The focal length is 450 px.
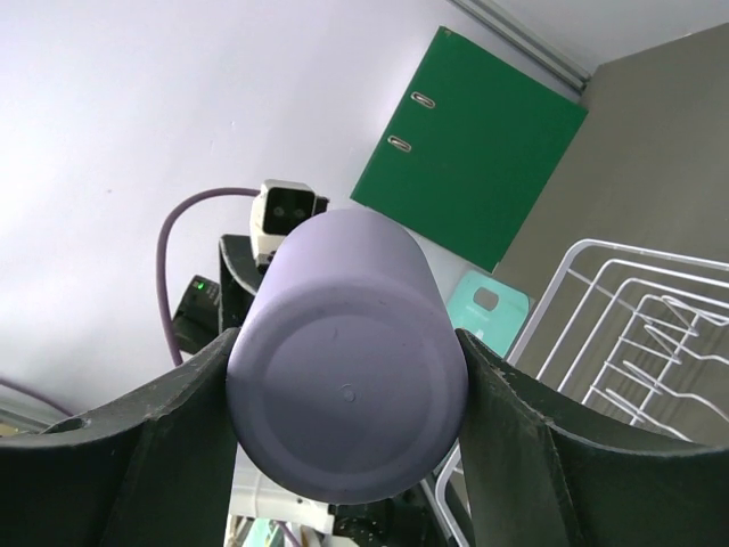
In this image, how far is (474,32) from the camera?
788 millimetres

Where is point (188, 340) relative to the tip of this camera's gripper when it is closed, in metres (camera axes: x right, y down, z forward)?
(-0.148, 0.034, 0.235)

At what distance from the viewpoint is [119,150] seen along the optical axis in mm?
747

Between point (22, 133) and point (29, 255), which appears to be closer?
point (22, 133)

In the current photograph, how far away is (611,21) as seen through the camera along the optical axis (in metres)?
0.662

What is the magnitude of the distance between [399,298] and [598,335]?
49.2 cm

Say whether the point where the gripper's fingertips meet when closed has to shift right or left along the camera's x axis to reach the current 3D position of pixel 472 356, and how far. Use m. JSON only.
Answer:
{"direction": "right", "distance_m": 0.032}

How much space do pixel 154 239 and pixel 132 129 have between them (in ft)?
0.618

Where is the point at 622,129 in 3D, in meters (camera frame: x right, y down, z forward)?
(0.374, -0.214, 0.640)

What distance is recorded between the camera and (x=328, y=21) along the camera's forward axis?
74.8 centimetres

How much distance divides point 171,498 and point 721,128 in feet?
2.062

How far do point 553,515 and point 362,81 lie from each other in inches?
31.80

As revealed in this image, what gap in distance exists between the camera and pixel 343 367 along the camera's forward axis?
0.347 feet

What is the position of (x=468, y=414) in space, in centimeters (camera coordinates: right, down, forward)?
(2.8, 3.6, 11.8)

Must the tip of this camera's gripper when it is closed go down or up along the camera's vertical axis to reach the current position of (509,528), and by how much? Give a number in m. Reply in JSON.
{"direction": "down", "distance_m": 0.029}

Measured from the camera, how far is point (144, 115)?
2.428 feet

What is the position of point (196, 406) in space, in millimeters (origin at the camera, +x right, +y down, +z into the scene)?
(-34, 26, 90)

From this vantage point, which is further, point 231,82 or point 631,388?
point 231,82

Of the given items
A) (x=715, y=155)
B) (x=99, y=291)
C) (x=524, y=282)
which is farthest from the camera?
(x=99, y=291)

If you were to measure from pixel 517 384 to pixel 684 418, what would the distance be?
0.398 metres

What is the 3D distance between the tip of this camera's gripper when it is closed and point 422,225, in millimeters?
633

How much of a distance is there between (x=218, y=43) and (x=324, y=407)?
78.6 cm

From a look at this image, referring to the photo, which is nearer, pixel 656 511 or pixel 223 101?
pixel 656 511

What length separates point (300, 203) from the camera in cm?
36.9

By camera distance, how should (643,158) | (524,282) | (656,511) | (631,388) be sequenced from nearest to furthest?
(656,511) < (631,388) < (643,158) < (524,282)

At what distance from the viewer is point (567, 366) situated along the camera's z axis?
53.6cm

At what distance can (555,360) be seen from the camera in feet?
1.837
